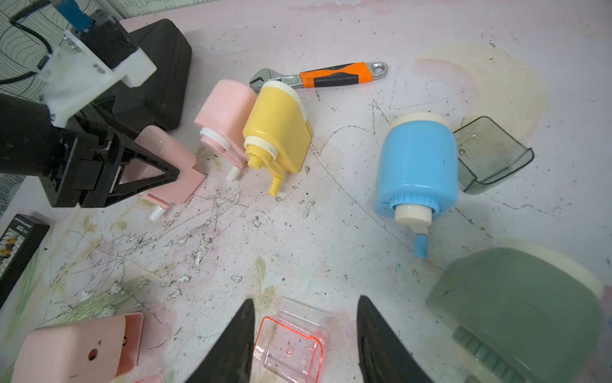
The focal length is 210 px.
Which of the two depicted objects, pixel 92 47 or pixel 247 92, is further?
pixel 247 92

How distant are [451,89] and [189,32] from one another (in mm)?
509

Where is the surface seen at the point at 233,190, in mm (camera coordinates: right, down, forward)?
(-95, 3, 292)

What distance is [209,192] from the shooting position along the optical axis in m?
0.301

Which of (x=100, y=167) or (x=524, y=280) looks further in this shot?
(x=100, y=167)

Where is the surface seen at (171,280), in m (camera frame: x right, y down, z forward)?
(-0.165, 0.109, 0.270)

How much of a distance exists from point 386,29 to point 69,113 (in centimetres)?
38.5

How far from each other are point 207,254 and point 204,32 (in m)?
0.423

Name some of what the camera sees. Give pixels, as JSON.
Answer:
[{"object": "clear pink tray", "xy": [287, 348]}]

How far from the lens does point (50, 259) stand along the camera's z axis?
33.4 cm

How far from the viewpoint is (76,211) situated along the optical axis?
1.171 feet

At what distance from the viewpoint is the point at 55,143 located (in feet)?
0.575

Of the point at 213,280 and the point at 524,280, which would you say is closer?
the point at 524,280

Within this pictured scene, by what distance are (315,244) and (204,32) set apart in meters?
0.466

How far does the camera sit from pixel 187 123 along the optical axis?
36.1 cm

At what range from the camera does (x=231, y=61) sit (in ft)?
1.272

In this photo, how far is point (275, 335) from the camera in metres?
0.218

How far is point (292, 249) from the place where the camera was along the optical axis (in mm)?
244
